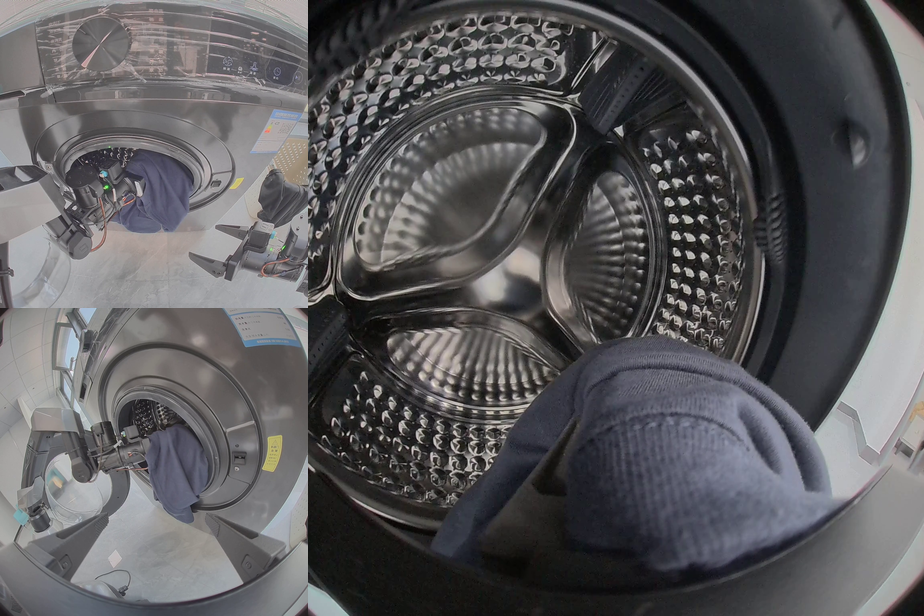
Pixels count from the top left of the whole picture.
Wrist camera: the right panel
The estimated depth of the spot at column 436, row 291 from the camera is 19.8cm.
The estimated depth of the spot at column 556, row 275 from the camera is 26.4cm.
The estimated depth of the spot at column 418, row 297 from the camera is 19.0cm.
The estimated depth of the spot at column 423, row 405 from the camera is 22.5cm.
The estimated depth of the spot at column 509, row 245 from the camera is 22.0cm.
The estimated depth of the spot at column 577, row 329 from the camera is 31.2cm.
